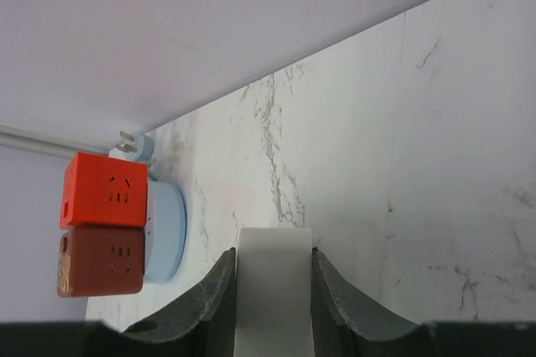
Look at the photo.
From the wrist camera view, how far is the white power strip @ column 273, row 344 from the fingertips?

3.4 centimeters

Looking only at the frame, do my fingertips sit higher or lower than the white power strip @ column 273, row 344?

higher

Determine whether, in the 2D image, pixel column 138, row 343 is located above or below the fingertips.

below

